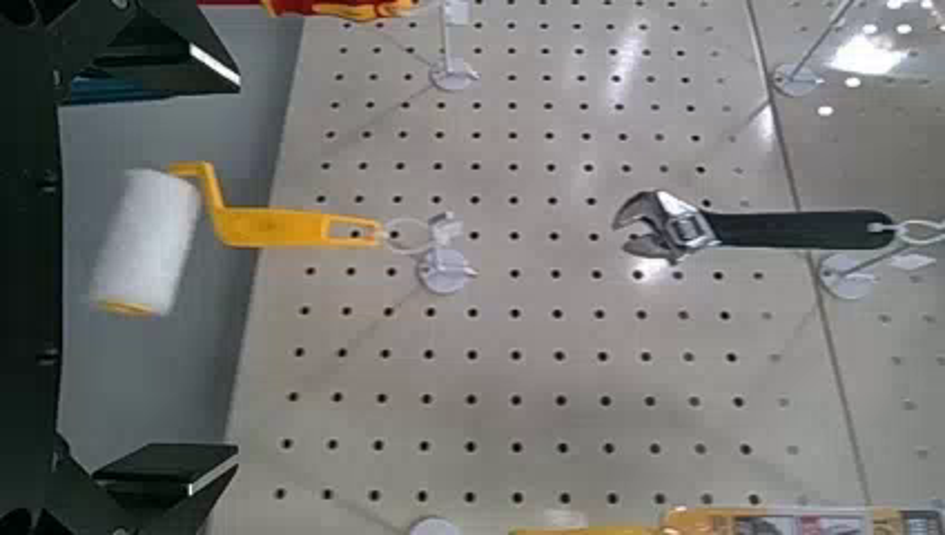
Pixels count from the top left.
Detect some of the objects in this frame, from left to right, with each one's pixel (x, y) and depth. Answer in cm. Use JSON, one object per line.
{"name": "yellow paint roller", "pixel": [139, 268], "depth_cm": 25.6}
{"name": "white pegboard hook", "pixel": [442, 268], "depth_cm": 33.6}
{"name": "white pegboard hook", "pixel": [796, 79], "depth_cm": 39.5}
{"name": "white pegboard hook", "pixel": [848, 277], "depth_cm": 33.7}

